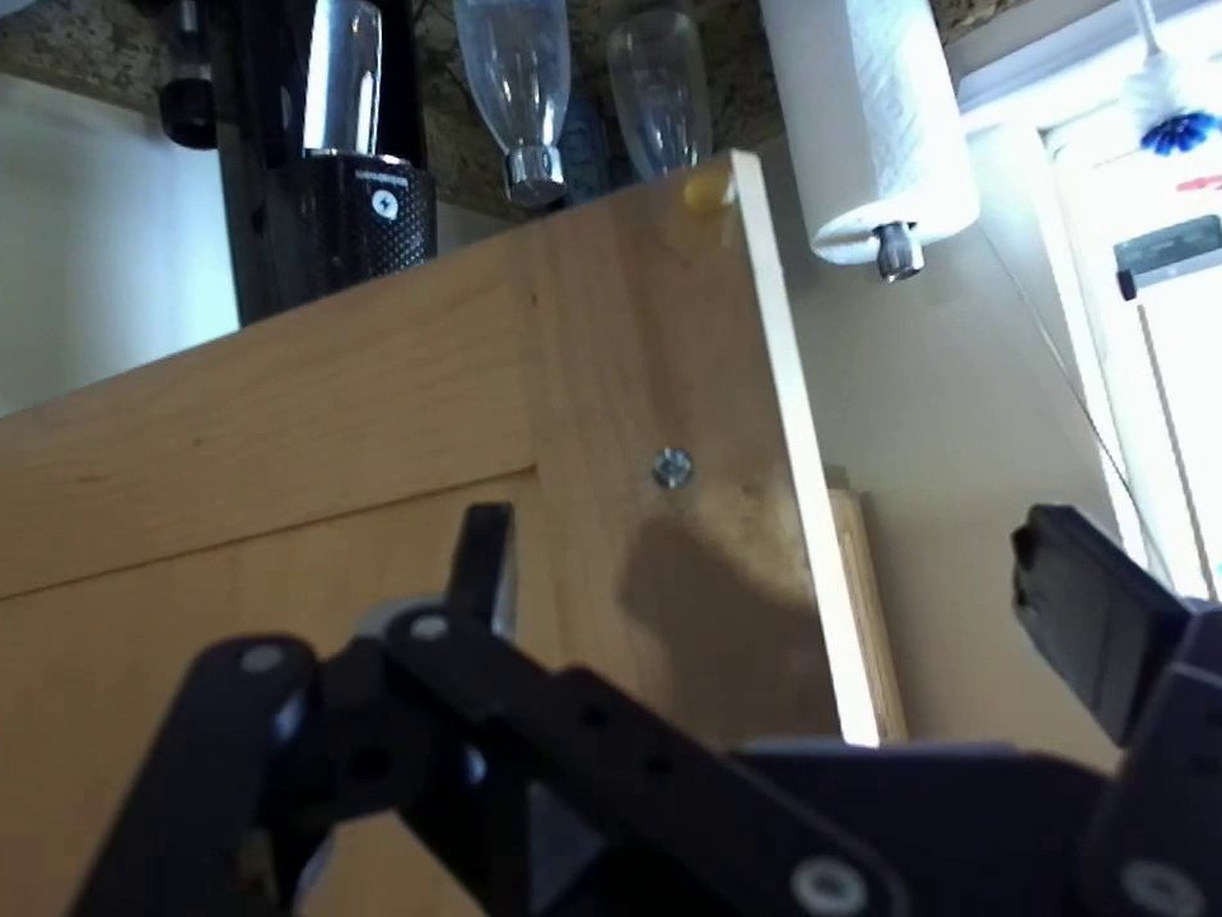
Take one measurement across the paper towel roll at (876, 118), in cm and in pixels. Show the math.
Physical size ~ 13.9 cm
Edges: (788, 136), (955, 102)
Apparent size = sqrt((955 - 788)**2 + (136 - 102)**2) = 170 px
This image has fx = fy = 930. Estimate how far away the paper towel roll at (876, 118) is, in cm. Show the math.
Depth = focal length * physical size / apparent size = 930 * 13.9 / 170 = 76.0 cm
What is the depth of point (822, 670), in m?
0.17
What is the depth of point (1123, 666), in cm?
13.1
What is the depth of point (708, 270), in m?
0.19
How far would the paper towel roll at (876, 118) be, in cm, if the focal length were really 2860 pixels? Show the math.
Depth = focal length * physical size / apparent size = 2860 * 13.9 / 170 = 233.8 cm
